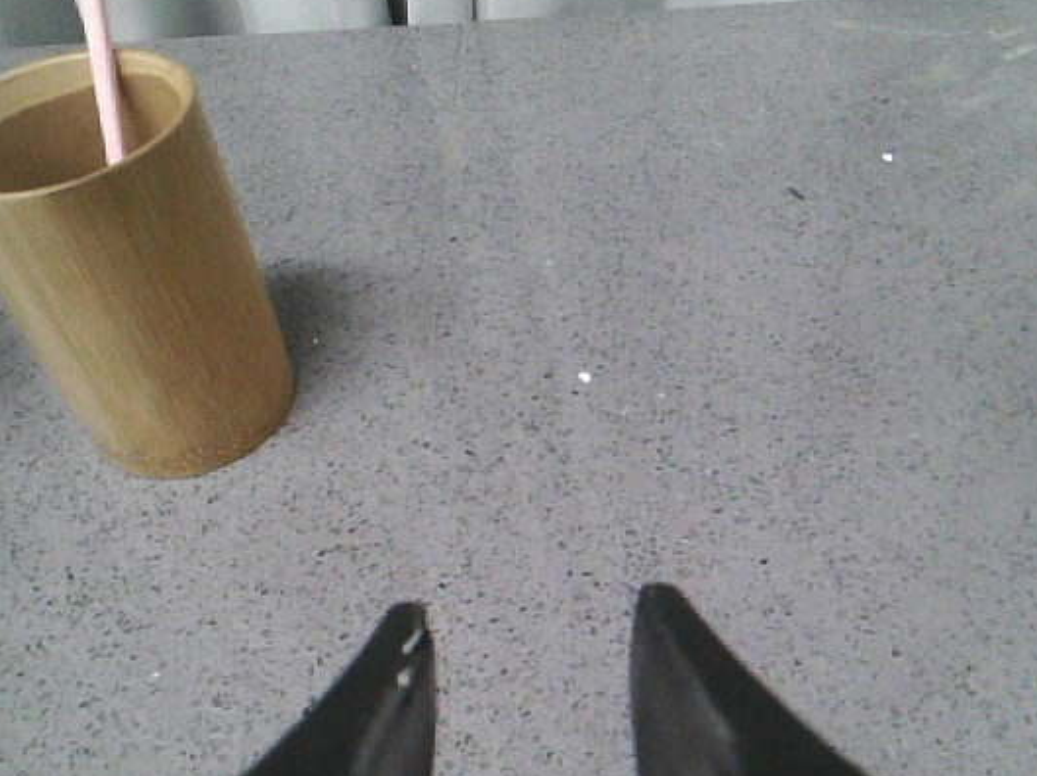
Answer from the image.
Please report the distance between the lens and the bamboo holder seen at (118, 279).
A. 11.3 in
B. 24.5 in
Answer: A.
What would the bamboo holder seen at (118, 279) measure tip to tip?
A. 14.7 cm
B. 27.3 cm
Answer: A.
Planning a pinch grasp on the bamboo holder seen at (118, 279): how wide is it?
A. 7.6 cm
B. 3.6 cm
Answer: A.
